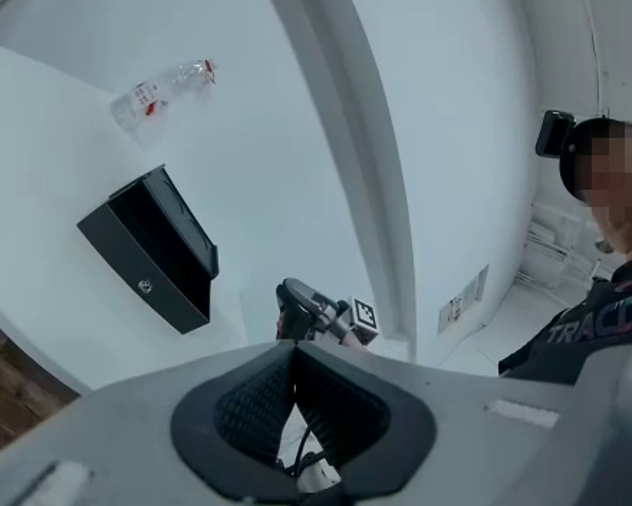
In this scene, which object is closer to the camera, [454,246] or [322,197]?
[322,197]

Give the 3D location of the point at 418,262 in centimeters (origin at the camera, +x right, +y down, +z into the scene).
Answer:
(43.8, 4.2, 89.6)

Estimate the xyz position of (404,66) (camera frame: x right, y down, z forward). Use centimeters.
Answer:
(29.5, -57.4, 53.0)

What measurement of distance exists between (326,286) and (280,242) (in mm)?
312

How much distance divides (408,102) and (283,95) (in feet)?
1.303

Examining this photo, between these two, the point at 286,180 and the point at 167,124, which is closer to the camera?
the point at 167,124

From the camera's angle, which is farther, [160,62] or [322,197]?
[322,197]

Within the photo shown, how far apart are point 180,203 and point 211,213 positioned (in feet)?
0.773

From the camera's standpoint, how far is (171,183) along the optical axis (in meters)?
0.396

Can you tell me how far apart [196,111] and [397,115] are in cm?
59.8

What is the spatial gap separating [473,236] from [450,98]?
0.736 metres

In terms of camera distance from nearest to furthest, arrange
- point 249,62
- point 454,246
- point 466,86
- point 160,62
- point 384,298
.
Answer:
point 160,62 < point 249,62 < point 466,86 < point 454,246 < point 384,298

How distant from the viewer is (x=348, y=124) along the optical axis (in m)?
0.684

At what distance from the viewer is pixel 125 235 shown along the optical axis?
20.5 centimetres

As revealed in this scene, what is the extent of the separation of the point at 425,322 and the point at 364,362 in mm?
1311

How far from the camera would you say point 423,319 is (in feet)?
3.780

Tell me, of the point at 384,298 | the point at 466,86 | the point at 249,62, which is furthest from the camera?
the point at 384,298

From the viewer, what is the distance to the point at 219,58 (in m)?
0.437

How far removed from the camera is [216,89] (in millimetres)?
479

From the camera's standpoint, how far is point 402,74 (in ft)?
1.764

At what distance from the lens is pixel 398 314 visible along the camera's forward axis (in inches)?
50.89

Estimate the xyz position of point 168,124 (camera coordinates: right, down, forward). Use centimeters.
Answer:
(-40.6, -36.1, 46.3)

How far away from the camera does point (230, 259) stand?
72.1 centimetres
